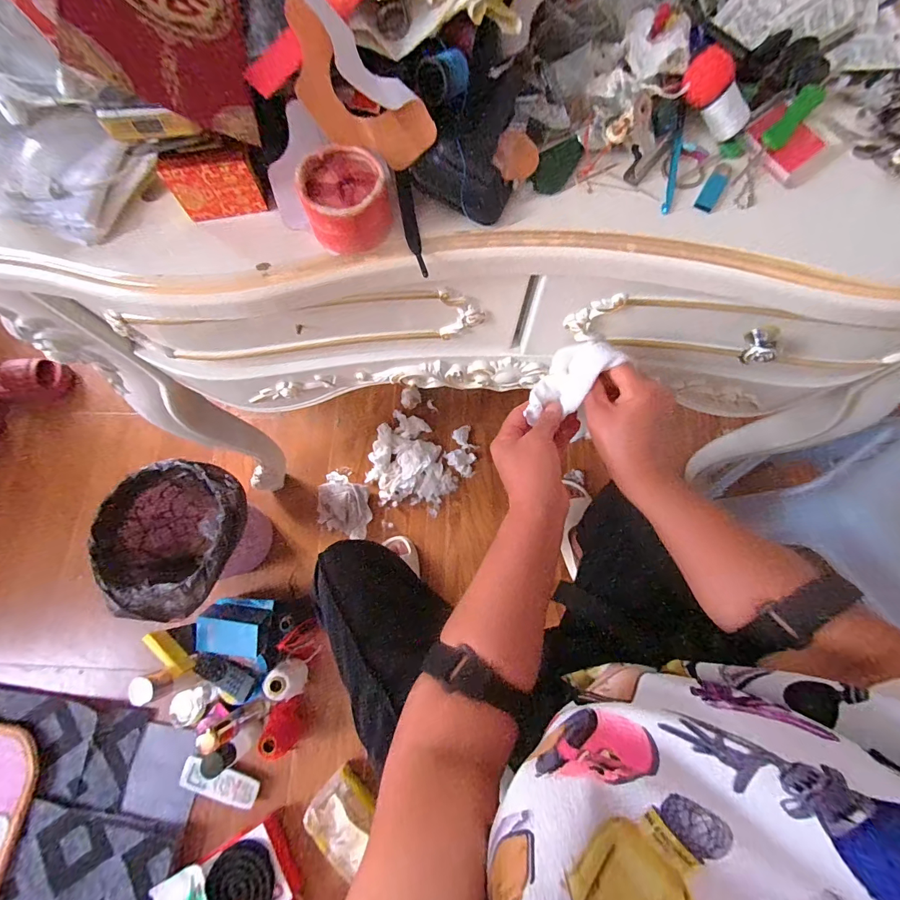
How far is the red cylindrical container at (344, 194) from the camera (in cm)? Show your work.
Opposite edges: (344, 146), (344, 256)
Real span ≈ 7.0 cm
Span in the image = 256 - 146 = 110 px
Focal length ≈ 400 px
Depth = focal length × real span / span in the image = 400 × 7.0 / 110 = 25.5 cm
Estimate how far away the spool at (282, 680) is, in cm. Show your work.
Opposite edges: (263, 680), (308, 680)
Real span ≈ 9.3 cm
Span in the image = 308 - 263 = 45 px
Depth = focal length × real span / span in the image = 400 × 9.3 / 45 = 82.7 cm
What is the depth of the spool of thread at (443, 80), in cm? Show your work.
Opposite edges: (445, 48), (445, 105)
Real span ≈ 3.5 cm
Span in the image = 105 - 48 = 57 px
Depth = focal length × real span / span in the image = 400 × 3.5 / 57 = 24.6 cm
